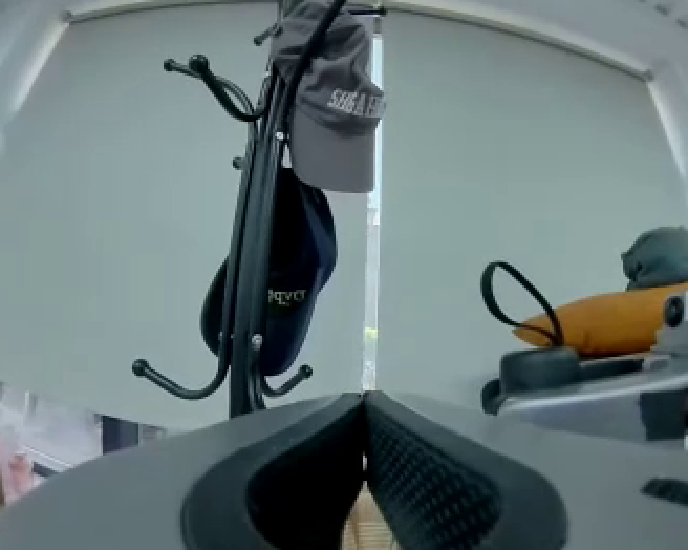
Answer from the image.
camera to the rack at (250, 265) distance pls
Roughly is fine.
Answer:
Depth: 34 cm.
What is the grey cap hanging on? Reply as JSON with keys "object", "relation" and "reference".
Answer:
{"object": "grey cap", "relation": "on", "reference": "black coat rack"}
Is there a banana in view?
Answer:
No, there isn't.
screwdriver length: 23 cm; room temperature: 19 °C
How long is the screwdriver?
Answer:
23 cm
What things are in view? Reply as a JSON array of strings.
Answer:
["black coat rack", "grey cap", "dark cap", "window blinds", "orange object", "black loop strap", "gripper fingers"]
